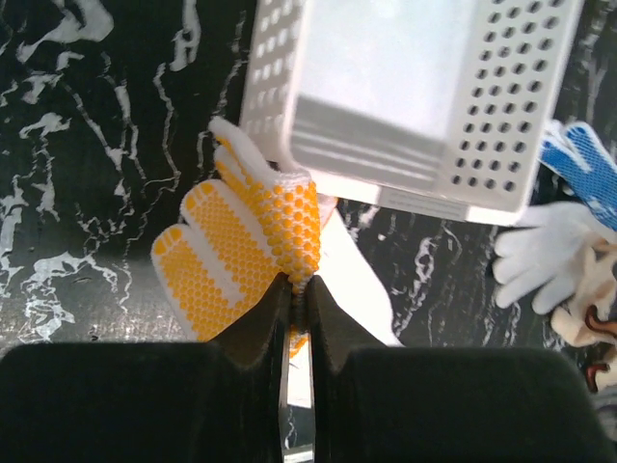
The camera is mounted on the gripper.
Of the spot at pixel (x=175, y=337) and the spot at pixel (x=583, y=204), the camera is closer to the spot at pixel (x=175, y=337).
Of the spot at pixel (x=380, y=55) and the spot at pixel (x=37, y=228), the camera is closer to the spot at pixel (x=37, y=228).
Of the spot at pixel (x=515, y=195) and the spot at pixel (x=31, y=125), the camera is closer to the spot at pixel (x=31, y=125).
